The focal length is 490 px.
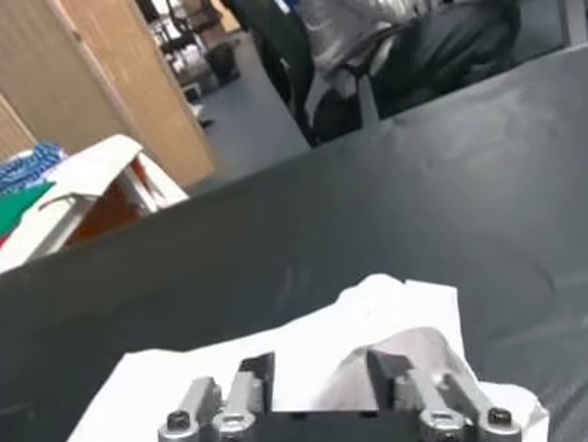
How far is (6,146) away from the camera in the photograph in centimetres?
228.5

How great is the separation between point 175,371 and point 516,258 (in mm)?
265

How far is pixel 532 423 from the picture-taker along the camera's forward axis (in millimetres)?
232

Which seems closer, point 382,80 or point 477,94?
point 477,94

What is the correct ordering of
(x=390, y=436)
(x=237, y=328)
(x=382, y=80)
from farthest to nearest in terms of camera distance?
(x=382, y=80)
(x=237, y=328)
(x=390, y=436)

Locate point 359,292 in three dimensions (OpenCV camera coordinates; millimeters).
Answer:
(46, 51, 343)

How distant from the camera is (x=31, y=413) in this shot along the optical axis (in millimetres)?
455

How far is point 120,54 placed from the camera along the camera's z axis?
7.609 ft

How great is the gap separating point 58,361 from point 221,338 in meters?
0.22

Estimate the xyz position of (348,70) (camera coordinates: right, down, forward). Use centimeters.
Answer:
(16.8, -45.7, 152.0)

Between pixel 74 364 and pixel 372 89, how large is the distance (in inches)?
50.28

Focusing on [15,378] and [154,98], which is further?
[154,98]

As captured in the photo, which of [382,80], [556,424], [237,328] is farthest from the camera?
[382,80]

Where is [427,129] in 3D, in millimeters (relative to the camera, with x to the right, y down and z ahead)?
(143, -97, 527)

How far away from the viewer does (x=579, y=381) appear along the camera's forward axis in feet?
0.81

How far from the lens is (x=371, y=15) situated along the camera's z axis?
4.677 feet

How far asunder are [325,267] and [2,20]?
7.230 ft

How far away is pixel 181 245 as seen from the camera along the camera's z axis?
0.58 m

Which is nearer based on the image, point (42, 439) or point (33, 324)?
point (42, 439)

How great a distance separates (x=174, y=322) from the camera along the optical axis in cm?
46.6

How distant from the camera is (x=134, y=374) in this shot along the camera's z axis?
1.275 feet

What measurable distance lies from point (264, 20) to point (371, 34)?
361mm

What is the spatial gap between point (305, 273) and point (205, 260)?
0.485ft
